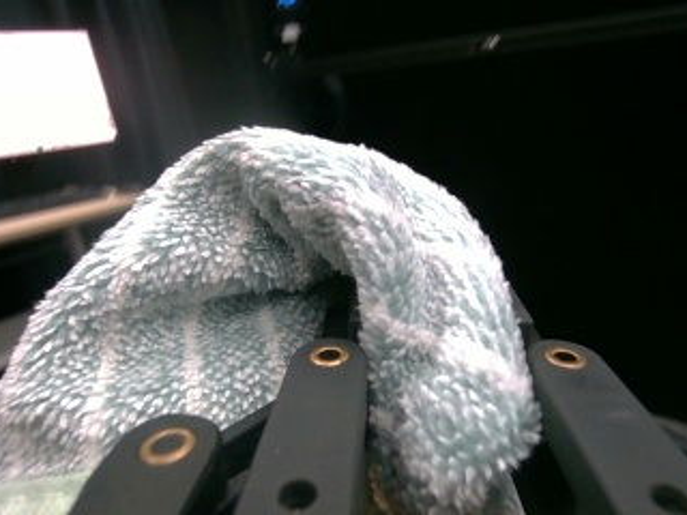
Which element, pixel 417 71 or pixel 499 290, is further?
pixel 417 71

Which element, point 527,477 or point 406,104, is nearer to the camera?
point 527,477

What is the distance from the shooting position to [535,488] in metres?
0.07

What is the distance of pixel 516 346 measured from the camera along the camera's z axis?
0.08 metres

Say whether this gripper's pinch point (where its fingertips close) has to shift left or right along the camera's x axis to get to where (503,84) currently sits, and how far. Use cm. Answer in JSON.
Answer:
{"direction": "right", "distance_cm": 33.7}

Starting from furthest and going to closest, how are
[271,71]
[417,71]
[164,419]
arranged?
[271,71], [417,71], [164,419]

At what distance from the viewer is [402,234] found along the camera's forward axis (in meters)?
0.08

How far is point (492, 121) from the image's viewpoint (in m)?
1.05

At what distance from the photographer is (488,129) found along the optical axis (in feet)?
3.48

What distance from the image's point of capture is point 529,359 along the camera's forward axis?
0.249ft

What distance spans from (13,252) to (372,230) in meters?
1.78

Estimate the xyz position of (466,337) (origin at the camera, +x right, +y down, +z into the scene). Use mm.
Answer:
(20, 13, 75)

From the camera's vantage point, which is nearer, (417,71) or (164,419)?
(164,419)

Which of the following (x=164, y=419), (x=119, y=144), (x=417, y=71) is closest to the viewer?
(x=164, y=419)

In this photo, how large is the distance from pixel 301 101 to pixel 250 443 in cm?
139.2

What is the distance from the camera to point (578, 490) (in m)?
0.06

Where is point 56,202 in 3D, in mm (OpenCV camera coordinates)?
(-836, -160, 1414)

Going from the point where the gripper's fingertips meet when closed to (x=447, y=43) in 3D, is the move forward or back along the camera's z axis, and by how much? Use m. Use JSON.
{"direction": "forward", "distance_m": 0.885}

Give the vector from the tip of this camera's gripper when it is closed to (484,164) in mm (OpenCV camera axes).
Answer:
(320, -231, 982)

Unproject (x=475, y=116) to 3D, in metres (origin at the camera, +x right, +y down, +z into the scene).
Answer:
(0.309, -0.329, 1.070)

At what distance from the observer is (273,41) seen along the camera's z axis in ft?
4.24

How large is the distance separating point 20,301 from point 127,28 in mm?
1065

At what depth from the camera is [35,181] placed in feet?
5.13

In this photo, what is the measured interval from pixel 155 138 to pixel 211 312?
80.98 inches

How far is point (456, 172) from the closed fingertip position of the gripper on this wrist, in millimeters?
1092

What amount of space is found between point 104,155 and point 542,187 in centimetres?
145.4

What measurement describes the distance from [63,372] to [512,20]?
1.05 m
